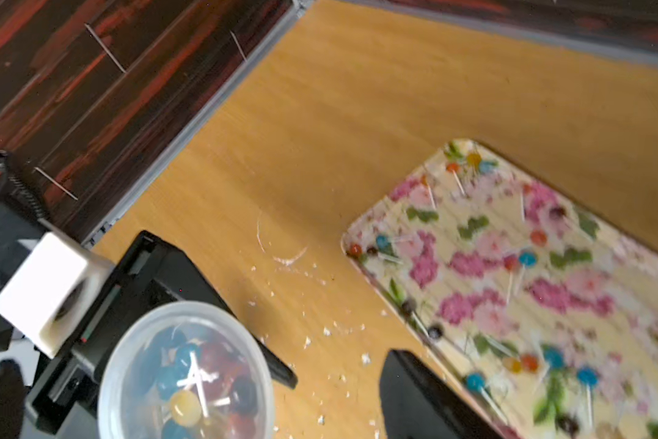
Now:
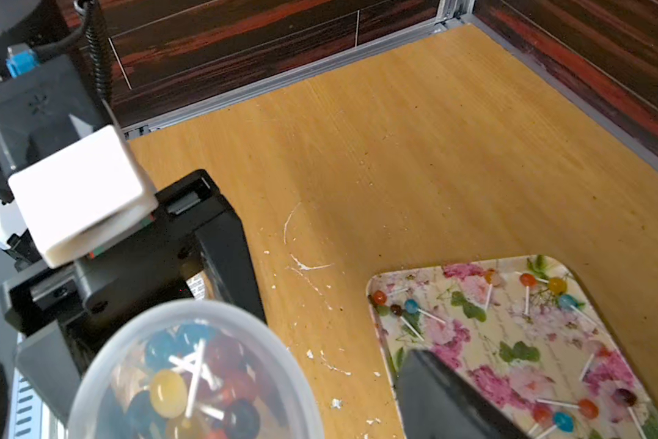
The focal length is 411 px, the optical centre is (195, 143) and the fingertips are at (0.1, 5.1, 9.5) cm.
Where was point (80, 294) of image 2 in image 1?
[88, 374]
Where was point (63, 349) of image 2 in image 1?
[83, 420]
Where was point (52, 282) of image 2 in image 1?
[63, 379]
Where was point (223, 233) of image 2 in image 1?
[176, 268]
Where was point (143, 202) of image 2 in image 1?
[95, 270]
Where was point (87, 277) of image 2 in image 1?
[87, 357]
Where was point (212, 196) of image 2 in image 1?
[156, 245]
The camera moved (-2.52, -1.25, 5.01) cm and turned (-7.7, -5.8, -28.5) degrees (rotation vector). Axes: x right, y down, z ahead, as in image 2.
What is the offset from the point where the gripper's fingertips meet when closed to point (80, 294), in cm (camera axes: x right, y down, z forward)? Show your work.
Same point in image 1: (88, 374)
Lens distortion: small, but non-square pixels can throw off triangulation
Estimated depth ≈ 16.4 cm
Right of the camera ≈ -4.6 cm
Down from the camera ≈ 5.6 cm
From the fingertips = (right, down, depth) - fingertips = (-4.6, 5.6, 16.4) - (0.1, 5.1, 9.5) = (-4.7, 0.5, 6.9) cm
Is that point where the fingertips would close? no
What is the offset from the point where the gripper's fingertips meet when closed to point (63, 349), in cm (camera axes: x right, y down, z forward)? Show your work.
Same point in image 1: (83, 420)
Lens distortion: small
With the camera's turn undone = (83, 420) rotated by (7.7, 5.8, 28.5) degrees = (37, 274)
Shift in y = 274 - 349 = -75 px
Pixels from centre = 274 - 143 = 131 px
Depth = (focal length × move down - pixels from centre × move ahead) / shift = (411 × (-1.25) - 131 × 5.01) / (-75) = (-513.75 - 656.31) / (-75) = -1170.06 / (-75) = 15.6 cm
Right of the camera ≈ -5.0 cm
Down from the camera ≈ 7.3 cm
From the fingertips = (right, down, depth) - fingertips = (-5.0, 7.3, 15.6) - (0.1, 5.1, 9.5) = (-5.1, 2.2, 6.1) cm
Is that point where the fingertips would close? no
